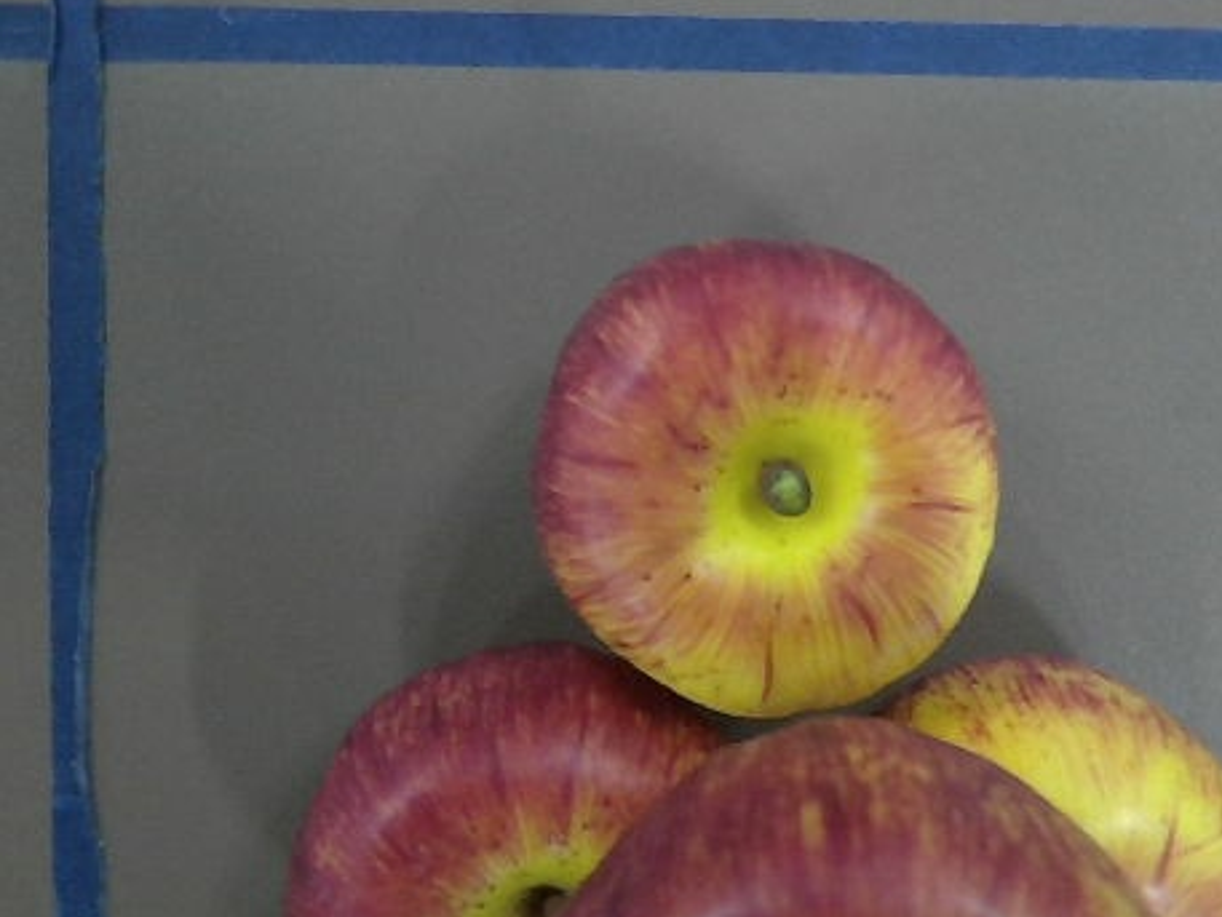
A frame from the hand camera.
I'm about to grab the top apple @ (766, 487). How wide is it? Answer: Side to side, the width of the top apple @ (766, 487) is about 6.2 centimeters.
Report the depth value at the top apple @ (766, 487). Answer: From the viewpoint of this photo, the top apple @ (766, 487) is 16.4 centimeters away.
